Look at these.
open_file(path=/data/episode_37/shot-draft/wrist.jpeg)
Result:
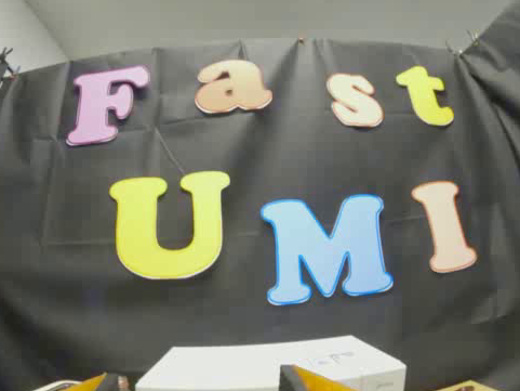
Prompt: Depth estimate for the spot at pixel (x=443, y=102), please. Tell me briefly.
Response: Looks like 1.244m.

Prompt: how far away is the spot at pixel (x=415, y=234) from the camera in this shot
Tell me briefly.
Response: 1.004m or so.

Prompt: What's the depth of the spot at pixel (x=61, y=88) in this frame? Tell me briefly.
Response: Close to 1.103m.

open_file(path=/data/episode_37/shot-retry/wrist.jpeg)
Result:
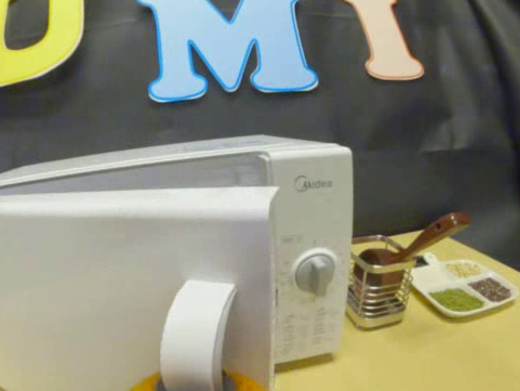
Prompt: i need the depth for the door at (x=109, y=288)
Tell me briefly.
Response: The camera is 0.148m from the door at (x=109, y=288).

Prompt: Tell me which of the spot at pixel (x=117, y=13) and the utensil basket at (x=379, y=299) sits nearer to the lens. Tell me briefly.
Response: Closer: the utensil basket at (x=379, y=299)

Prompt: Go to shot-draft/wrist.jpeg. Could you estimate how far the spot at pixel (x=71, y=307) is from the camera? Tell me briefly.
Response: I'd estimate 0.801m.

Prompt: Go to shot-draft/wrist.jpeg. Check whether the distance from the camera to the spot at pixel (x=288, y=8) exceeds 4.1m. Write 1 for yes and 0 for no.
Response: 0

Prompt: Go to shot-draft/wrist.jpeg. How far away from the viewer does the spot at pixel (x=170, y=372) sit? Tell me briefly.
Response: Depth: 0.518m.

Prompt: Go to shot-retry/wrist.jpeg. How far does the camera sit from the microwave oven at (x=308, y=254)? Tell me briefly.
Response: The camera is 0.320m from the microwave oven at (x=308, y=254).

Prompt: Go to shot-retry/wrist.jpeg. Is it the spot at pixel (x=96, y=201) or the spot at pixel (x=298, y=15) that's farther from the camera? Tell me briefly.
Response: the spot at pixel (x=298, y=15)

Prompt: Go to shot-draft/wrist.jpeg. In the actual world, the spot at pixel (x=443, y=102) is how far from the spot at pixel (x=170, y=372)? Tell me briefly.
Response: Estimated: 1.411m.

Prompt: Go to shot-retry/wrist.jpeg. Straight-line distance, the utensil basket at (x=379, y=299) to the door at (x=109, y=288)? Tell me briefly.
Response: approx 0.382m

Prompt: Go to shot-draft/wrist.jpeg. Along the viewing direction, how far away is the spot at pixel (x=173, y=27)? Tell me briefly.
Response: Approximately 2.350m.

